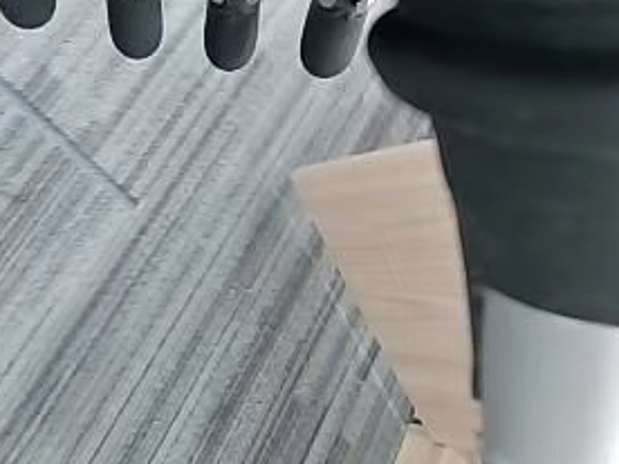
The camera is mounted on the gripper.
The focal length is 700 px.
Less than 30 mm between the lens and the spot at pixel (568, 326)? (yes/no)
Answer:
No.
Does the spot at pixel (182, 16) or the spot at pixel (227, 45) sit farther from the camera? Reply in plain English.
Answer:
In terms of distance to the camera, between the spot at pixel (182, 16) and the spot at pixel (227, 45) the larger belongs to the spot at pixel (182, 16).
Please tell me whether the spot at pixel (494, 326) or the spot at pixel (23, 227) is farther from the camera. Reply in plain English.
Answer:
Checking the spot at pixel (494, 326) against the spot at pixel (23, 227), the farther from the camera turns out to be the spot at pixel (23, 227).
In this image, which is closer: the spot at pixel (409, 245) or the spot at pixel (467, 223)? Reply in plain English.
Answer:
From the camera's viewpoint, the closer of the spot at pixel (409, 245) and the spot at pixel (467, 223) is the spot at pixel (467, 223).
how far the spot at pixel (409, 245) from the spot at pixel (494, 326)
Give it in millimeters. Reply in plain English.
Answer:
The real-world distance between the spot at pixel (409, 245) and the spot at pixel (494, 326) is approximately 695 mm.
